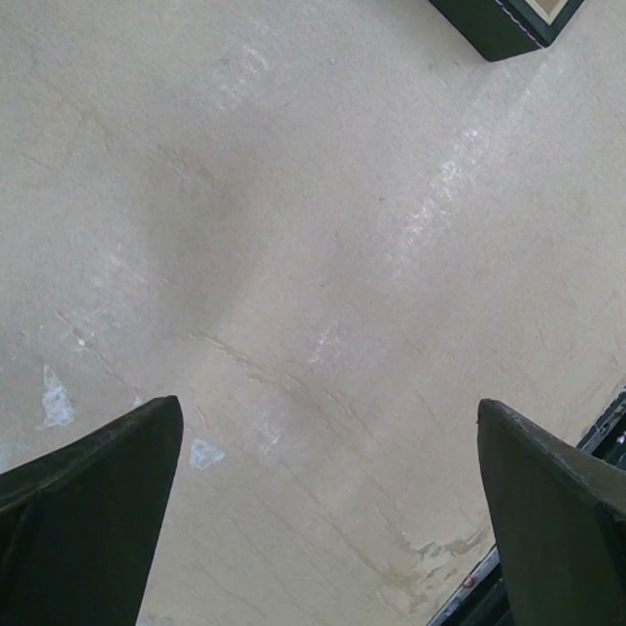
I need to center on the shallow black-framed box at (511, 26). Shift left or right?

right

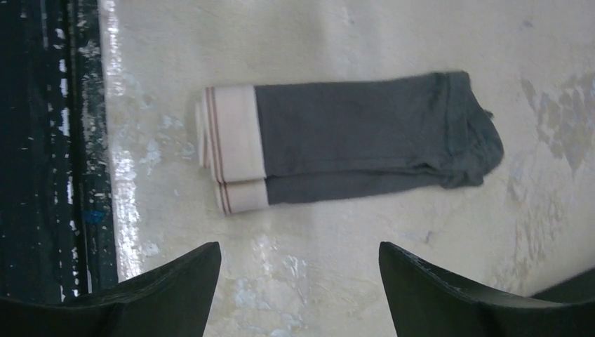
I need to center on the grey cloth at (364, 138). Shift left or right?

right

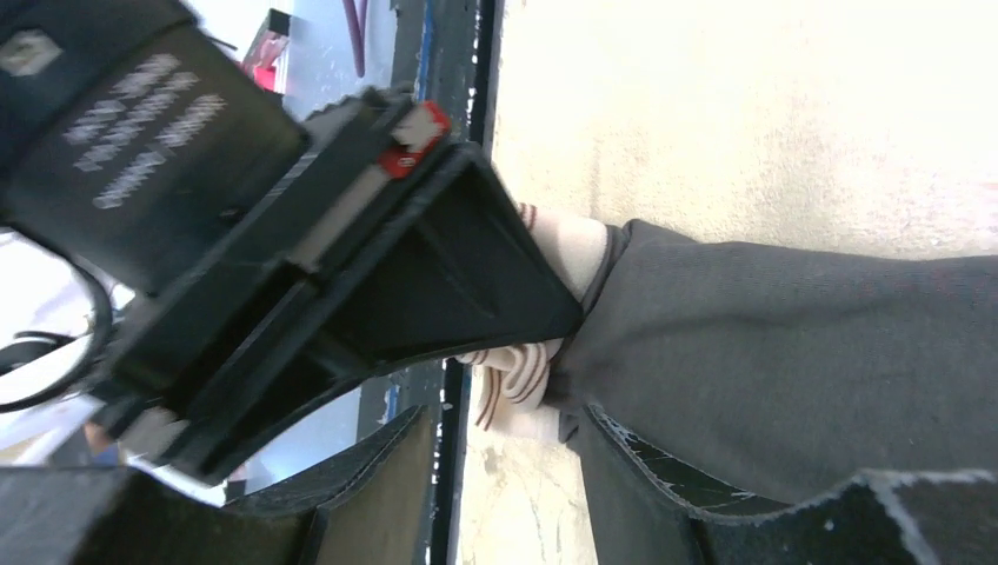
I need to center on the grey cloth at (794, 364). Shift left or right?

right

